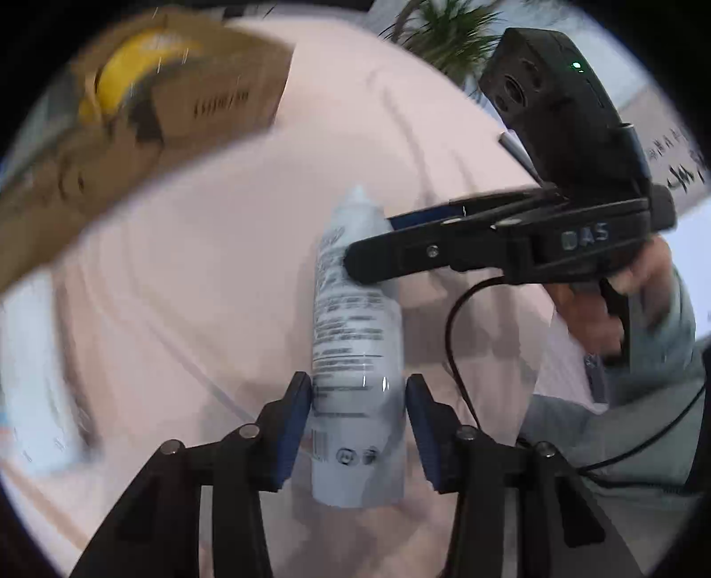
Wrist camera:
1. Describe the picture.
Two black grippers, one of them hand-held, are at a white printed bottle above a pale pinkish surface, with a cardboard box at the upper left.
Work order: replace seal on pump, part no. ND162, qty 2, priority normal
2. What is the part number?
ND162
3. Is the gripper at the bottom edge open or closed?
Partly open, around a bottle
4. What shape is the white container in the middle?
A cylinder with a tapered top
5. how far apart the surface at column 278, row 179 and the box at pixel column 200, row 102
Measure in cm.
The actual distance between the surface at column 278, row 179 and the box at pixel column 200, row 102 is close to 8.0cm.
